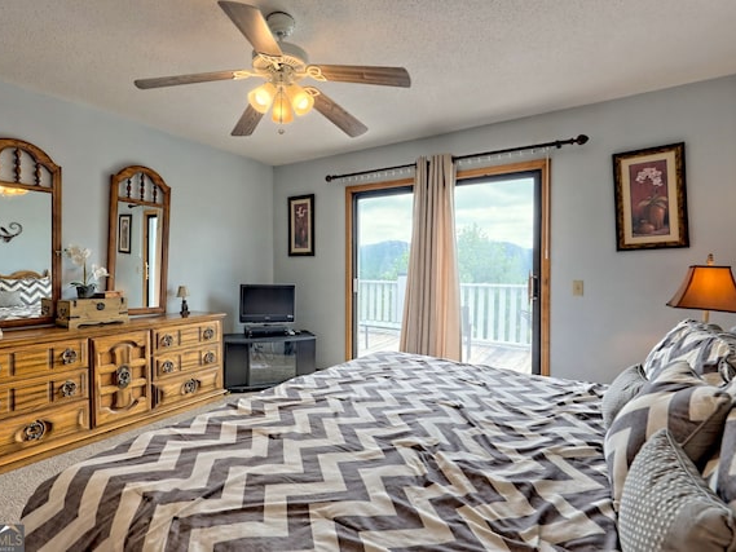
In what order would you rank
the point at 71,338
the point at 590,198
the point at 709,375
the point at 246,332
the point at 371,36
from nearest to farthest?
1. the point at 709,375
2. the point at 371,36
3. the point at 71,338
4. the point at 590,198
5. the point at 246,332

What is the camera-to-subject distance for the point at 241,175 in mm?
4304

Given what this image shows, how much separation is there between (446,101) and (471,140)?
2.12ft

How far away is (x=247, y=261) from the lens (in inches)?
174

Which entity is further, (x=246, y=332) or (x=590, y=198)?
(x=246, y=332)

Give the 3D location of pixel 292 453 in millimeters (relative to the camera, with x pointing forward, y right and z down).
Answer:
(1225, -239, 561)

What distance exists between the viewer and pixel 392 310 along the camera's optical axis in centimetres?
444

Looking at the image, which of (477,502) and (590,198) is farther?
(590,198)

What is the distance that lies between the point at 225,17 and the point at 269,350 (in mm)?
2915

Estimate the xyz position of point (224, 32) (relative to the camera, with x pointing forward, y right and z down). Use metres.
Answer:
(2.00, -0.75, -1.26)

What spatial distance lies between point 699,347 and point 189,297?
12.5ft

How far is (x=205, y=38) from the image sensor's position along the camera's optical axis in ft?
6.72

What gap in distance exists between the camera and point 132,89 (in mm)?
2664

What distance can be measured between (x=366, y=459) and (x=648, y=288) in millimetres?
2559

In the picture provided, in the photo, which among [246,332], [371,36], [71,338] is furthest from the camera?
[246,332]

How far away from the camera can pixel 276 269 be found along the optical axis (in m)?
4.72

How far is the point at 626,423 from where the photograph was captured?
1.10 meters

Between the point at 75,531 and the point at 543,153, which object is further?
the point at 543,153

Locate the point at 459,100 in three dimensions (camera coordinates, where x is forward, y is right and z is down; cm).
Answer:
(288, 67, -129)

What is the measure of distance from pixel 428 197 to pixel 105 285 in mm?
2877

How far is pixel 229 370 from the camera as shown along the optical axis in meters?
3.80

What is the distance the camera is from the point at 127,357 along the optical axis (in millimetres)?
2853

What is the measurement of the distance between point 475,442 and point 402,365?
38.7 inches
